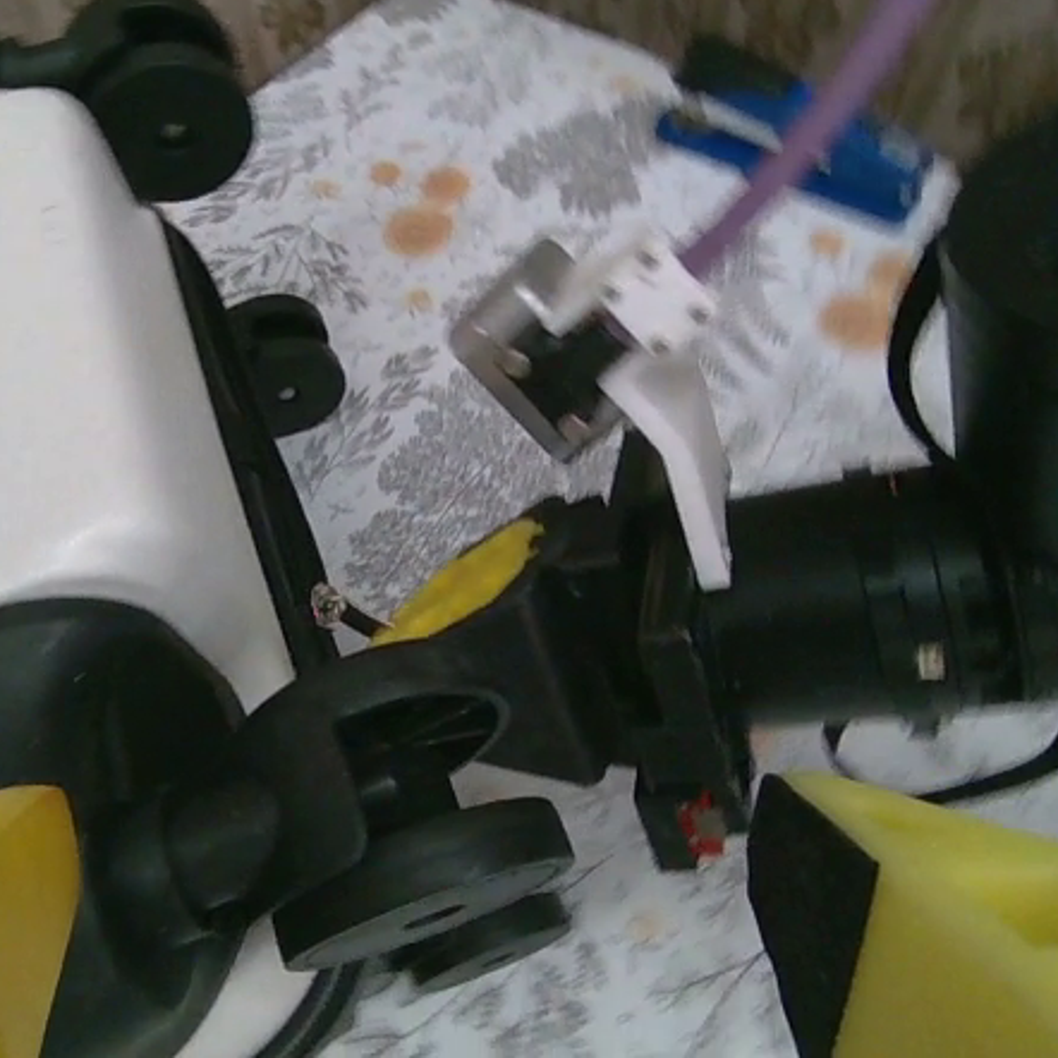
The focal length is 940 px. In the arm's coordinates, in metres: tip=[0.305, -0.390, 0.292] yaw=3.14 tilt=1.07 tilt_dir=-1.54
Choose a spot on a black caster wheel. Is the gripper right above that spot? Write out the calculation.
Black caster wheel: at (427, 855)
Going straight down, the gripper lands at: (437, 920)
Error right in the picture ≈ -0.002 m
Error up in the picture ≈ 0.014 m
Picture right, in the arm's axes = (cos(yaw), sin(yaw)) = (cos(3.14), sin(3.14)) = (-1.000, 0.002)
Picture up, in the arm's axes = (-sin(yaw), cos(yaw)) = (-0.002, -1.000)
Move = error right * picture right + error up * picture up = -0.002 * (-1.000, 0.002) + 0.014 * (-0.002, -1.000) = (0.002, -0.014) m
Target = tip + move = (0.305, -0.390) + (0.002, -0.014) = (0.307, -0.404) m
Distance to move = sqrt(0.002^2 + (-0.014)^2) = 0.014 m
Lined up (within 0.02 m)? 0.014 < 0.02, so yes
